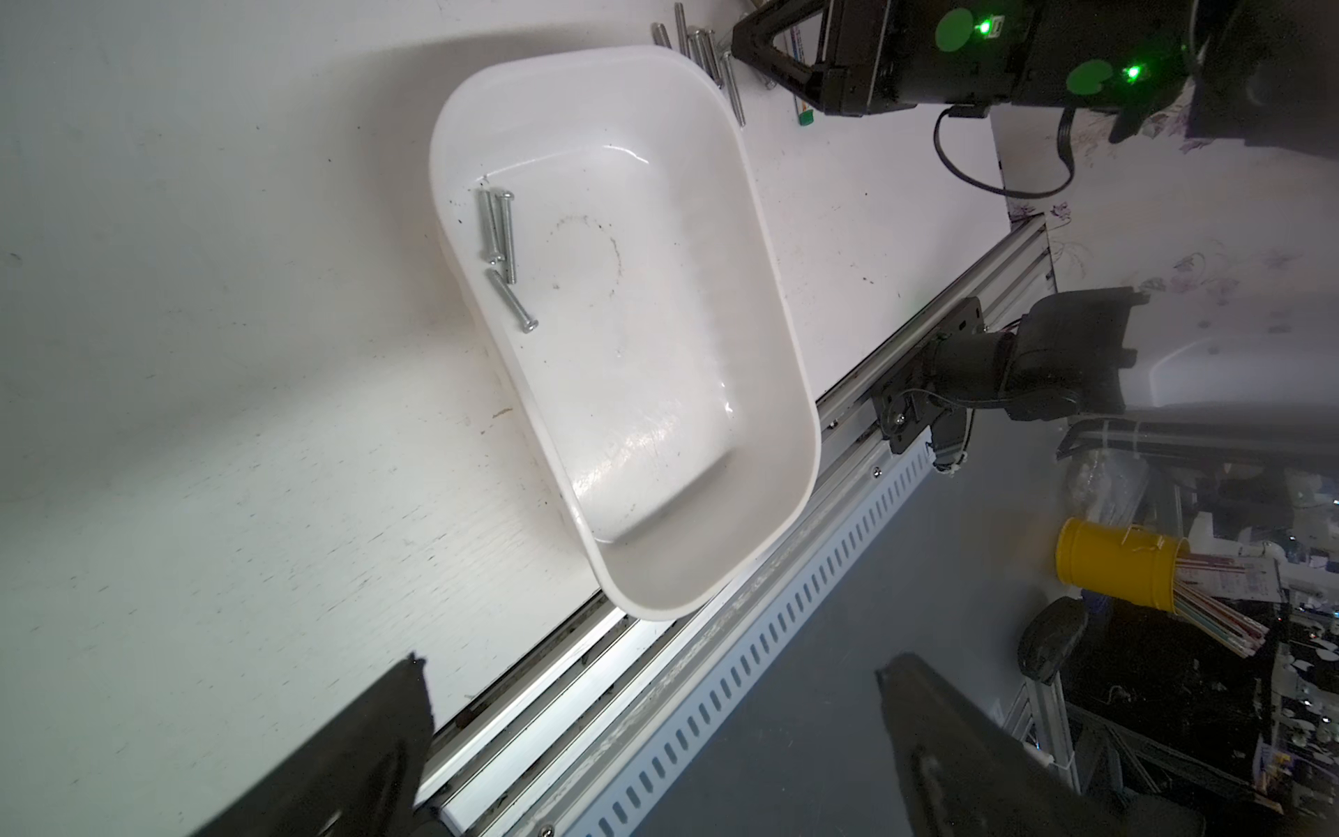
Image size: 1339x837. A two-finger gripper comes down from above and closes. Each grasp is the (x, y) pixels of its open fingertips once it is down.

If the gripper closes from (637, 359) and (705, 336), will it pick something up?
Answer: No

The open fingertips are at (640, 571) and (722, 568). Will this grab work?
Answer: No

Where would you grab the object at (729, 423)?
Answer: [[469, 363], [516, 346]]

